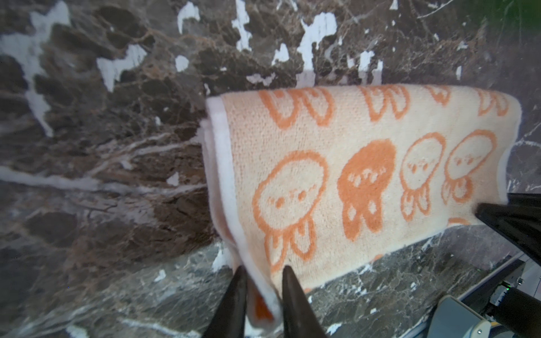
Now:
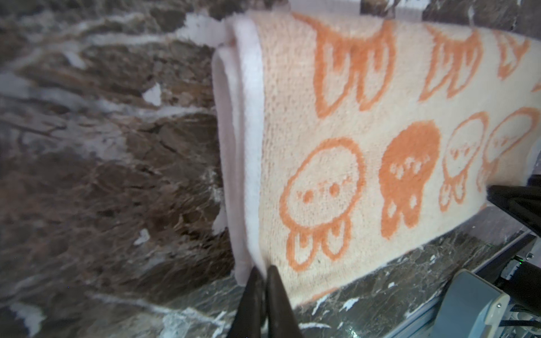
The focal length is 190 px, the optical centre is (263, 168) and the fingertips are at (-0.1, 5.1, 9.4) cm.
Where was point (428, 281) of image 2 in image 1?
[412, 307]
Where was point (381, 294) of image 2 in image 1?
[364, 319]
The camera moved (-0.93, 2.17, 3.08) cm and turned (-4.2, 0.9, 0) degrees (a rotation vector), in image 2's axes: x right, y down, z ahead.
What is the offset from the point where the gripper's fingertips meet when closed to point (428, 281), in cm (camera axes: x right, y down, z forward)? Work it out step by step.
Match in image 1: (412, 307)
Lens distortion: small
Corrected for the turn = (412, 307) rotated by (4.2, -0.9, 0) degrees = (400, 285)
Parallax in x = 400 - 428 = -28 px
Pixels from centre = 400 - 263 = 137 px
Depth = (focal length · move right - pixels from centre · move ahead) / parallax = (190 · (-0.93) - 137 · 3.08) / (-28) = (-176.7 - 421.96) / (-28) = -598.66 / (-28) = 21.4 cm
Right of the camera ≈ 18.7 cm
Down from the camera ≈ 12.0 cm
Offset = (right, down, depth) - fingertips = (18.7, 12.0, 21.4) - (-0.1, 5.1, 9.4) = (18.8, 6.9, 12.0) cm
Is that point where the fingertips would close? no
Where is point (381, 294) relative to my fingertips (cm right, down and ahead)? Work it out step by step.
Match in image 1: (364, 319)
Lens distortion: small
Corrected for the turn = (364, 319) rotated by (4.2, -0.9, 0) degrees = (355, 296)
Parallax in x = 355 - 381 = -26 px
Pixels from centre = 355 - 263 = 92 px
Depth = (focal length · move right - pixels from centre · move ahead) / parallax = (190 · (-0.93) - 92 · 3.08) / (-26) = (-176.7 - 283.36) / (-26) = -460.06 / (-26) = 17.7 cm
Right of the camera ≈ 11.1 cm
Down from the camera ≈ 11.0 cm
Offset = (right, down, depth) - fingertips = (11.1, 11.0, 17.7) - (-0.1, 5.1, 9.4) = (11.2, 5.9, 8.3) cm
Is that point where the fingertips would close? no
